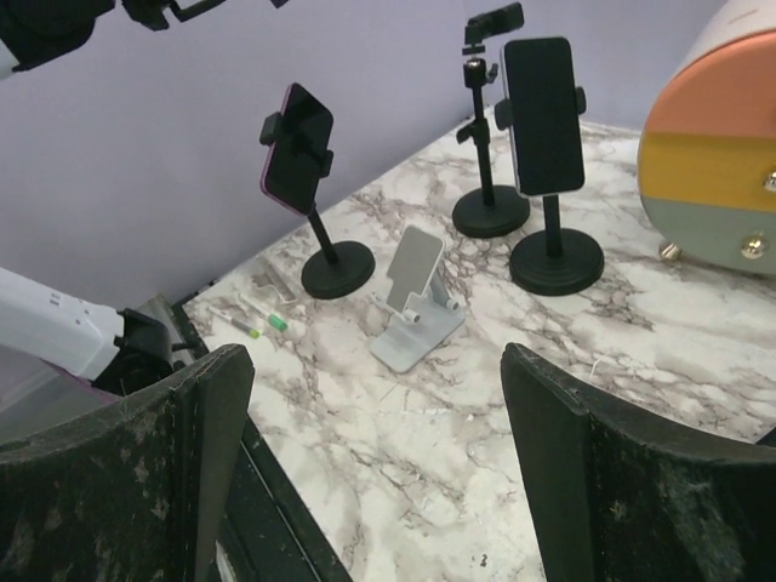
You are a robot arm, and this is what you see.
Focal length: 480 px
Input: If a text caption were centered exactly between the marble and the dark phone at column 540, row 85, on which side of the caption would the dark phone be: right or left? Answer in JSON.
Output: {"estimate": "right"}
Input: If a cover slid in from the right edge of the image, would the marble be hidden before or after the dark phone? Answer in JSON.
Output: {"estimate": "after"}
